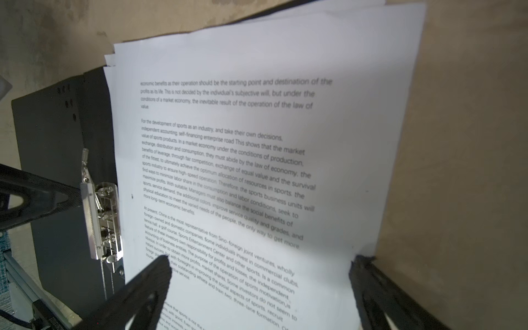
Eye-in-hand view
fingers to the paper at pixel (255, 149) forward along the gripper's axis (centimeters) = 5
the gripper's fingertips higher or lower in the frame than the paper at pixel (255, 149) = lower
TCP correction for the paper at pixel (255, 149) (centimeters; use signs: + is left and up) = 0, 4
